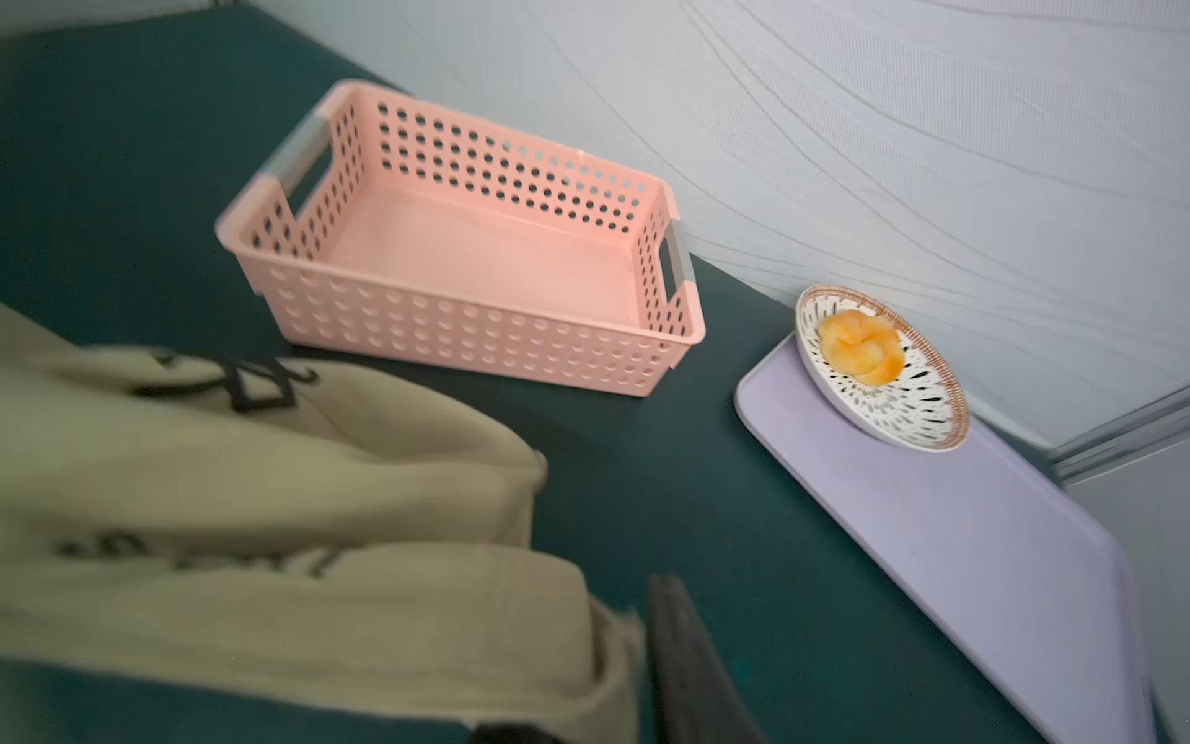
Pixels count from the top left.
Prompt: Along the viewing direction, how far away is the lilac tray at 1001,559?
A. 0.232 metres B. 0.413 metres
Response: B.

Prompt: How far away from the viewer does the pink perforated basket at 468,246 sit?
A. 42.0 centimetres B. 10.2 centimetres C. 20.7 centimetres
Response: A.

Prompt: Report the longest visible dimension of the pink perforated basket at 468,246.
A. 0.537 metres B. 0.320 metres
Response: B.

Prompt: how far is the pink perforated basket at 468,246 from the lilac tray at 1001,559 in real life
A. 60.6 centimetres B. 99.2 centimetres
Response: A.

